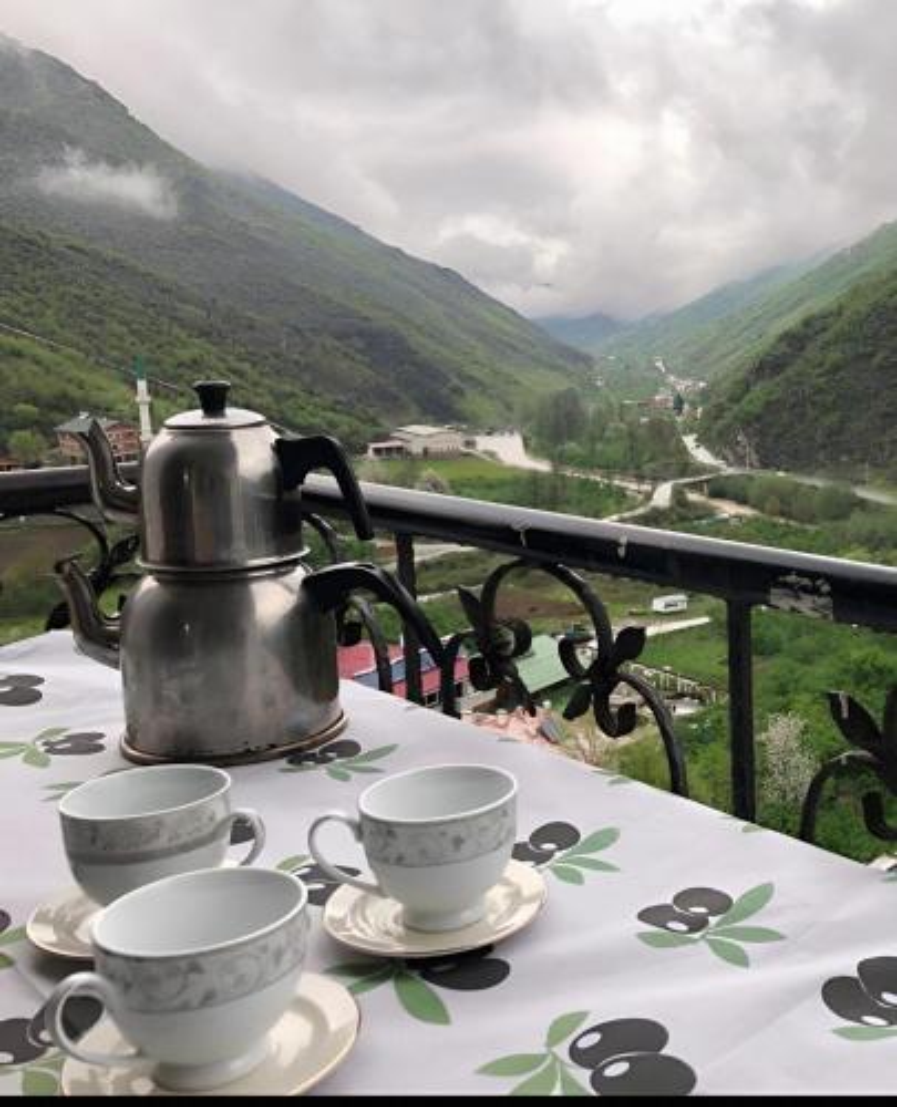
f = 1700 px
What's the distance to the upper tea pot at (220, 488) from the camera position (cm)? 118.1 cm
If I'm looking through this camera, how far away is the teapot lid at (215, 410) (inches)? 48.5 in
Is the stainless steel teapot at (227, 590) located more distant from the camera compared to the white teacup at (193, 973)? yes
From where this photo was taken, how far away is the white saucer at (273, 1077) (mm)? 815 mm
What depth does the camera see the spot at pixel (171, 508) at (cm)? 118.5 cm
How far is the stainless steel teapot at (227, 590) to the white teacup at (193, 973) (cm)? 41.9 cm
